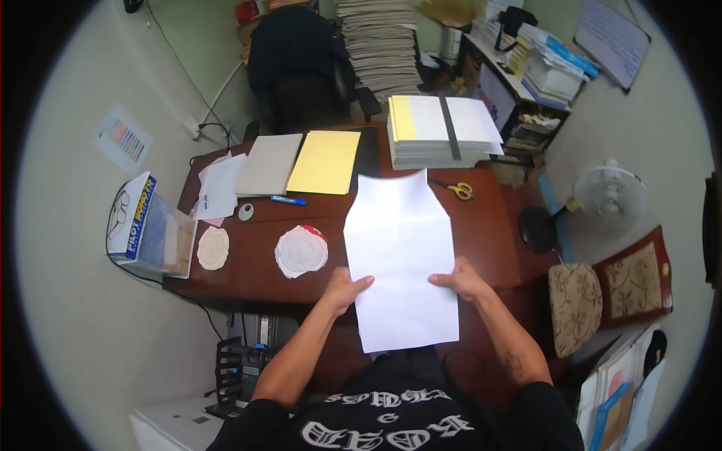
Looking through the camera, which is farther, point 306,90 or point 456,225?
point 306,90

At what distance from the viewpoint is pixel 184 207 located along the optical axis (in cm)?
77.9

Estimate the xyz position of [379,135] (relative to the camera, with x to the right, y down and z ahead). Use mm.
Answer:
(45, -353, 815)

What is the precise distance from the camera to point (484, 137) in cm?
60.2

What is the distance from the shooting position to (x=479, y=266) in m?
0.591

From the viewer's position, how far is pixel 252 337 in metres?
0.917

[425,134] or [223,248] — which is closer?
[425,134]

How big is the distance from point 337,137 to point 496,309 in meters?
0.768

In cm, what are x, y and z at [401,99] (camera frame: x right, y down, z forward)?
(11.2, -43.0, 67.0)

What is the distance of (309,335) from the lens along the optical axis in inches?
14.93

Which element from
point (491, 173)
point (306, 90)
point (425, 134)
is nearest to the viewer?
point (425, 134)

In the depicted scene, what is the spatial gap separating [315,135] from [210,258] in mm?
614

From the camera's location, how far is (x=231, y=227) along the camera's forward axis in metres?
0.748

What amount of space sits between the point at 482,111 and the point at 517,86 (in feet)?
2.784

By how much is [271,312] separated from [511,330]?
3.149ft

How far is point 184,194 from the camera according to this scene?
81.7 centimetres

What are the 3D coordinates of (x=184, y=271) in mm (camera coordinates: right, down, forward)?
(-694, 159, 659)

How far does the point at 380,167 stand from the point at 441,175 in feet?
0.693

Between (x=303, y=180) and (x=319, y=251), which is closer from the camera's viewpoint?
(x=319, y=251)

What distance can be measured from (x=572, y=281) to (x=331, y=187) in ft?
4.023

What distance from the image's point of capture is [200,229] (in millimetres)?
752

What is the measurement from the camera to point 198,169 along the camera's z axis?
2.854ft

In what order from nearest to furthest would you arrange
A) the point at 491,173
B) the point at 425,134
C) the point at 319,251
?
the point at 425,134 < the point at 319,251 < the point at 491,173
